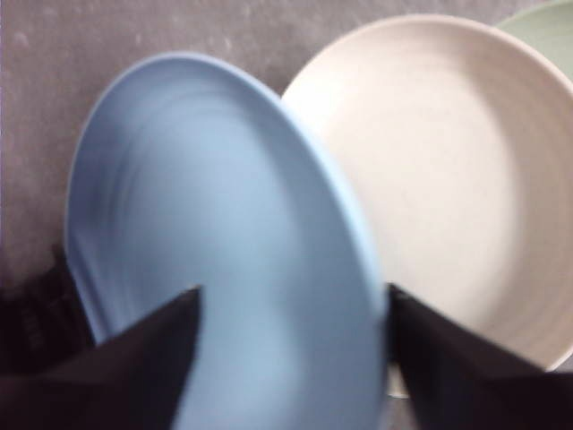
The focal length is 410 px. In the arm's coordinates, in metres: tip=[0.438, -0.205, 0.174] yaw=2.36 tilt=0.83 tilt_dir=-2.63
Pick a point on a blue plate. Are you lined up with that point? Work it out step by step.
Blue plate: pixel (225, 260)
Spot straight below the gripper: (271, 316)
Offset right in the picture ≈ -0.019 m
Offset up in the picture ≈ 0.025 m
Picture right, in the arm's axes = (cos(yaw), sin(yaw)) = (cos(2.36), sin(2.36)) = (-0.710, 0.704)
Picture up, in the arm's axes = (-sin(yaw), cos(yaw)) = (-0.704, -0.710)
Move = offset right × picture right + offset up × picture up = -0.019 × (-0.710, 0.704) + 0.025 × (-0.704, -0.710) = (-0.004, -0.031) m
Target = tip + move = (0.438, -0.205) + (-0.004, -0.031) = (0.434, -0.236) m
Length of the move = √((-0.004)² + (-0.031)²) = 0.031 m
Lined up (within 0.02 m)? 0.031 ≥ 0.02, so no
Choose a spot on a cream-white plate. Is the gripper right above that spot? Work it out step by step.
Cream-white plate: pixel (448, 179)
Spot straight below the gripper: (271, 316)
Offset right in the picture ≈ 0.099 m
Offset up in the picture ≈ 0.080 m
Picture right, in the arm's axes = (cos(yaw), sin(yaw)) = (cos(2.36), sin(2.36)) = (-0.710, 0.704)
Picture up, in the arm's axes = (-sin(yaw), cos(yaw)) = (-0.704, -0.710)
Move = offset right × picture right + offset up × picture up = 0.099 × (-0.710, 0.704) + 0.080 × (-0.704, -0.710) = (-0.127, 0.013) m
Target = tip + move = (0.438, -0.205) + (-0.127, 0.013) = (0.311, -0.192) m
Length of the move = √((-0.127)² + 0.013²) = 0.128 m
Lined up (within 0.02 m)? 0.128 ≥ 0.02, so no
